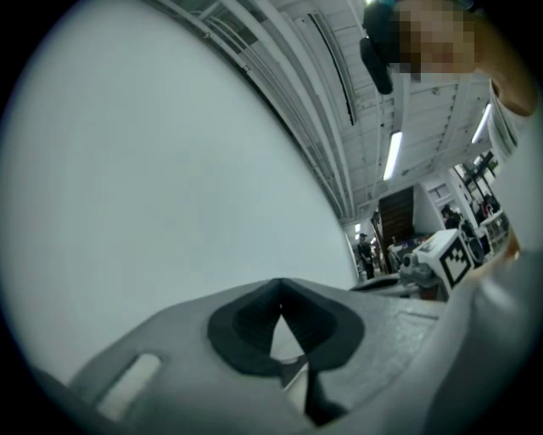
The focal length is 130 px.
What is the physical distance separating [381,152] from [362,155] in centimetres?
36.9

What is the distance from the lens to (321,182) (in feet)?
6.403

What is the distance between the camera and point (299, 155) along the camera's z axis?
1.297 metres

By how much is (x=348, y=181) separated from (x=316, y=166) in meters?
0.742

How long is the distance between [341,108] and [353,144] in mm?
802

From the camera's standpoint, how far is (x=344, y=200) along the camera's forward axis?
2346 millimetres

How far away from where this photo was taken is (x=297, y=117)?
1.056 metres

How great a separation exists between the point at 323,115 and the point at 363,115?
75.0 cm

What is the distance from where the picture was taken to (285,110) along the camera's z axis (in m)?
1.005

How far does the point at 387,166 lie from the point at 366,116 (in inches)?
34.73

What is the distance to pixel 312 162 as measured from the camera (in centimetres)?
143.5

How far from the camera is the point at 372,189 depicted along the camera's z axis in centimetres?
247.7

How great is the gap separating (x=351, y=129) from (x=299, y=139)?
95.4cm

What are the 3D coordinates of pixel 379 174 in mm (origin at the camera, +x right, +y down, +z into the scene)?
(2178, -875, 2114)

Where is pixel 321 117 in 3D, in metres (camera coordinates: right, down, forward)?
(0.493, -1.015, 1.065)

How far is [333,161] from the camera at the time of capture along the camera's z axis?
58.01 inches

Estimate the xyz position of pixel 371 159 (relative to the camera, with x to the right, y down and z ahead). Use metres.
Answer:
(1.728, -1.026, 1.829)

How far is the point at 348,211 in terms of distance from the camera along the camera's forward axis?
293.2 centimetres
